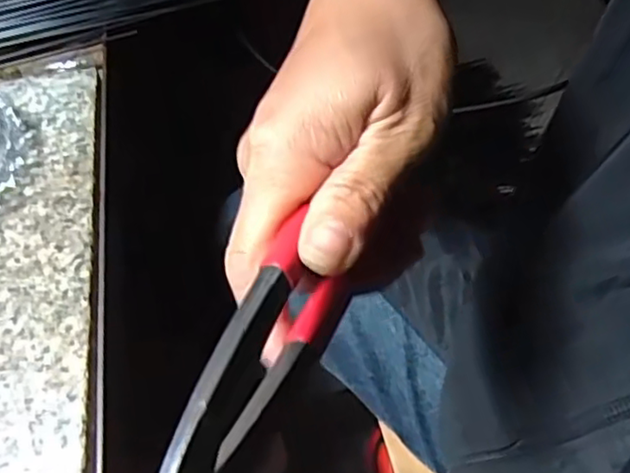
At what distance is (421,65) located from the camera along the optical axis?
19.7 centimetres

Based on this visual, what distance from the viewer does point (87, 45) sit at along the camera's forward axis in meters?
0.492

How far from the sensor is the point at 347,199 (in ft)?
0.610

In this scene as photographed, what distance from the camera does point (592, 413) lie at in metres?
0.287

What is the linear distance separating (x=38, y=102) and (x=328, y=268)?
1.110 feet

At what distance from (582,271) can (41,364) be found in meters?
0.262

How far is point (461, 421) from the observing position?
0.405 meters

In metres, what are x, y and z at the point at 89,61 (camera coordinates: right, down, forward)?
(-0.176, -0.136, 0.492)

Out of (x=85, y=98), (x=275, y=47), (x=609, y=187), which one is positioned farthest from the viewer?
(x=275, y=47)

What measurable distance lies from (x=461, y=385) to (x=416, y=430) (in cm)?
12.0

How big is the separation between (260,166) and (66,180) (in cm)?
24.7

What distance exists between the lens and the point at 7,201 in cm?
38.7

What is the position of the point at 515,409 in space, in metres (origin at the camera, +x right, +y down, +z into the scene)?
(0.105, 0.090, 0.351)

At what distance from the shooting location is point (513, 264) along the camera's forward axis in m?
0.337

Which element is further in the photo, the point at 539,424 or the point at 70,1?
the point at 70,1

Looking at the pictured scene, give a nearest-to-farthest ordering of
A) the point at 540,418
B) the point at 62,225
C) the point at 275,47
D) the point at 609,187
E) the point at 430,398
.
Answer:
the point at 609,187, the point at 540,418, the point at 62,225, the point at 430,398, the point at 275,47

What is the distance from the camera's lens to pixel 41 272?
1.178ft

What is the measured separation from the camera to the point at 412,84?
19.5 cm

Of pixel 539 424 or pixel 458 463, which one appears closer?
pixel 539 424

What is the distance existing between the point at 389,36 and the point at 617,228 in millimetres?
130

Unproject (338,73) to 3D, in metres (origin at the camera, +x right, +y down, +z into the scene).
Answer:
(0.007, -0.048, 0.191)

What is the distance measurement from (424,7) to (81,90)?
0.991 ft
